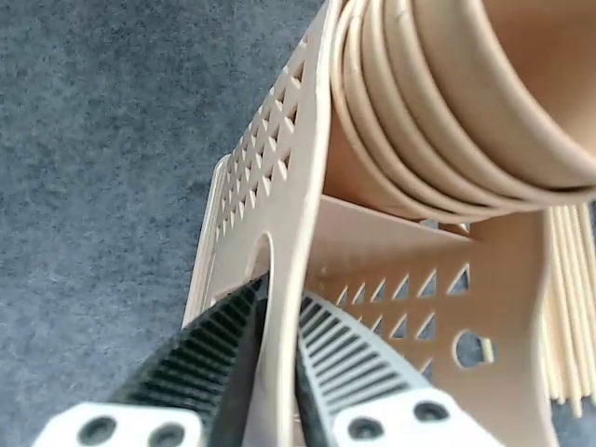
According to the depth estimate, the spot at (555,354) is 27.9 cm from the camera.
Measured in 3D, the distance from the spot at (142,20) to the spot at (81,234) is 16.5 cm.
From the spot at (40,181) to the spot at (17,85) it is 7.5 cm.
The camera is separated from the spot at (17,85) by 29.4 cm.
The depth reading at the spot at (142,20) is 31.4 cm.
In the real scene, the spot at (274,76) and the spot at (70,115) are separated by 14.6 cm, point to point.
